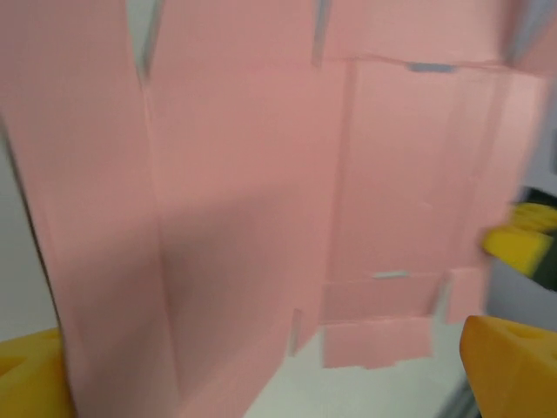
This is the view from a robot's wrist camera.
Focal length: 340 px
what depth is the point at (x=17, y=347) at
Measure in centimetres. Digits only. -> 7.4
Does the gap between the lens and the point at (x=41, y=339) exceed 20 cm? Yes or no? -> no
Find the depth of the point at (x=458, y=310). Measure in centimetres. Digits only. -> 26.3
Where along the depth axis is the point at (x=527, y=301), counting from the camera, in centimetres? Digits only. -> 66.2
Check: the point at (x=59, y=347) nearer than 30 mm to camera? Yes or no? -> no
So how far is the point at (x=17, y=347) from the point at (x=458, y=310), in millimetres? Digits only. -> 278
